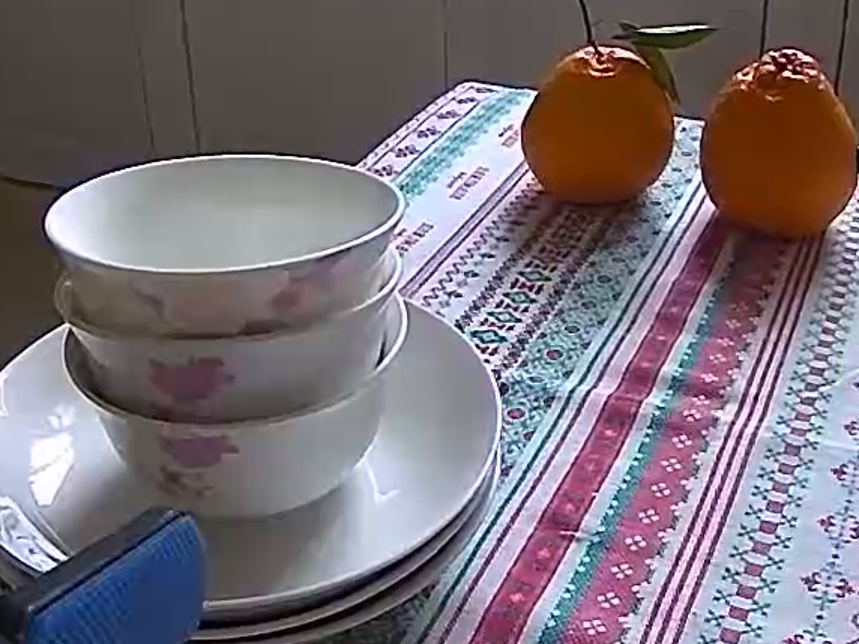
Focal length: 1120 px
Which side of the top plate at (42, 481) would you tap to send it toward the middle of the picture, left or right?
left
Is the orange fruit at (775, 155) less or more of a hazard to an arm working on the right side of the view than to one on the left?
more
In a left-to-right scan of the image, is the bowl at (268, 467) met before or after the midpoint?
before
Starting at the middle of the photo, does the path to the bowl at (268, 467) head away from or towards the right border?
away from
Should a person facing the camera turn left to look at the top plate at (42, 481)?
no
